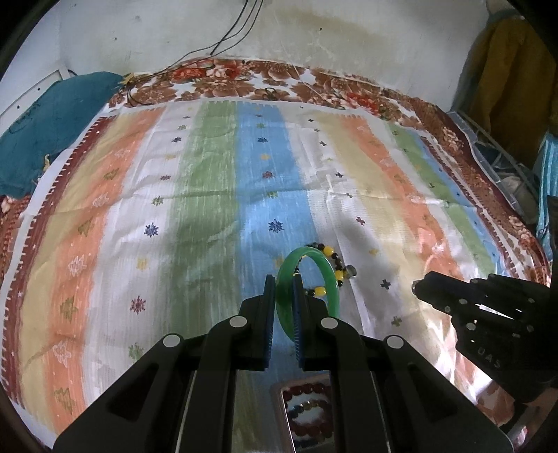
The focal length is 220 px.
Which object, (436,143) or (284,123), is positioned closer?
(284,123)

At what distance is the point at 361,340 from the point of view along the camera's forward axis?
0.069 metres

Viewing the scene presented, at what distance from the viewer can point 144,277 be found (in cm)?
22.6

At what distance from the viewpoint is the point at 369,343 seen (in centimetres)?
6.9

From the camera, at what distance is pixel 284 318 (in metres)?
0.121

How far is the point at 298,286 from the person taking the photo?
0.111 meters

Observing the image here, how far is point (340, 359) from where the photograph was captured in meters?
0.060

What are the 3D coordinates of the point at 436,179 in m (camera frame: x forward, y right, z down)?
(0.521, 0.469, -0.156)

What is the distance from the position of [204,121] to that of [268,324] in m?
0.516

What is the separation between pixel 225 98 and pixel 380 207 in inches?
21.25

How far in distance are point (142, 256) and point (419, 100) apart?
1.267 metres

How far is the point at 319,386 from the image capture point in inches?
7.42

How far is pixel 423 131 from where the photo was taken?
0.727 meters

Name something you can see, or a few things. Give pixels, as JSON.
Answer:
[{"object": "green bangle", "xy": [326, 272]}, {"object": "tin box", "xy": [307, 414]}]

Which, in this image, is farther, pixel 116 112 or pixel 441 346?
pixel 116 112

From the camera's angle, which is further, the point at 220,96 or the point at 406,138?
the point at 406,138

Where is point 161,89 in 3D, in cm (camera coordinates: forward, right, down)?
(53.8, -42.5, -49.2)

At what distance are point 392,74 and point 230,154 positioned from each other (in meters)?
0.940
